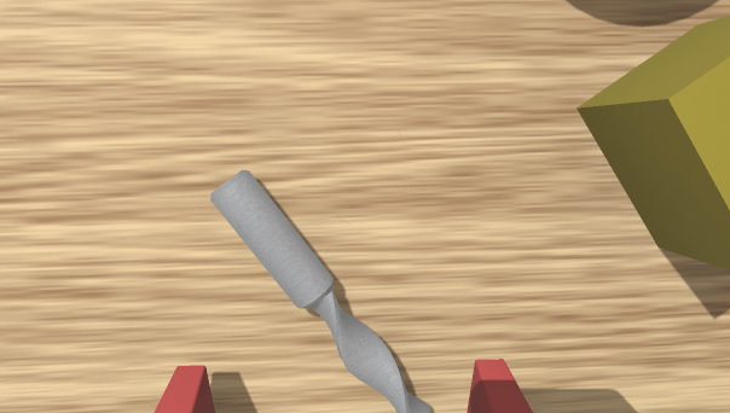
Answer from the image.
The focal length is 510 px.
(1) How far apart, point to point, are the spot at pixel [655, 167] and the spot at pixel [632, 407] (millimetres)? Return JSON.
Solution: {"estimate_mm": 76}
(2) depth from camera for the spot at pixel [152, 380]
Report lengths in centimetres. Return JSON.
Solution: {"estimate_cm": 13.8}
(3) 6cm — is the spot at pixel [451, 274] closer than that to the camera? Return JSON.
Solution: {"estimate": false}
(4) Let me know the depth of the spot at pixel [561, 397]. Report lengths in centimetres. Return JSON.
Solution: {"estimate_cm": 15.3}
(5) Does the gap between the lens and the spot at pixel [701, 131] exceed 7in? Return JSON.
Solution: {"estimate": false}
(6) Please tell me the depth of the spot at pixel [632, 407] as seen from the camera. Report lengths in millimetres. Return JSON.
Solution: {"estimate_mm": 156}
